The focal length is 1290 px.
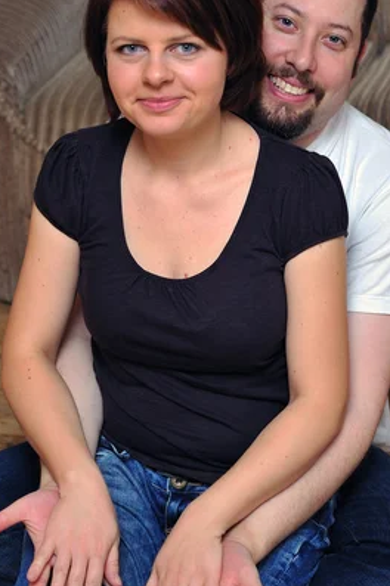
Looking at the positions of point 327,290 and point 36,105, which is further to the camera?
point 36,105

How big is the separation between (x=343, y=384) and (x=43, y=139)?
4.12 feet

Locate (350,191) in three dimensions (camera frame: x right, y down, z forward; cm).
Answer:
(21, -14, 174)

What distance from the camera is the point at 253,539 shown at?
58.7 inches

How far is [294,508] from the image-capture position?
154 cm

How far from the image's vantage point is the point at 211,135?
61.1 inches

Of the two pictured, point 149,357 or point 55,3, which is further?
point 55,3

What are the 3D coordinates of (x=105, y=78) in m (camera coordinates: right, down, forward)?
(-0.11, -0.26, 1.56)

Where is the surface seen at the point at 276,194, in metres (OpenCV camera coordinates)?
(0.10, -0.12, 1.52)

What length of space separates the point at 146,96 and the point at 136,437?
1.44 ft

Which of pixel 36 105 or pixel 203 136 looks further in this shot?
pixel 36 105

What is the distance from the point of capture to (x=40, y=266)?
63.3 inches

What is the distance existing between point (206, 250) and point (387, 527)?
453mm

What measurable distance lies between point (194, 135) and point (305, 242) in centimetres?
19

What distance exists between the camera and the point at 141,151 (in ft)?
5.29

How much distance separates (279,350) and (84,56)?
148cm

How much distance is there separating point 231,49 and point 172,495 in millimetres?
555

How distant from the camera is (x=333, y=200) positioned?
59.6 inches

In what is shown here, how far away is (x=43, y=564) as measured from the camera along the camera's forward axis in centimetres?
147

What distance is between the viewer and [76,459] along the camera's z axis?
1564 millimetres

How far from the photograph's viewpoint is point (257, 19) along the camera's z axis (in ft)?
4.86
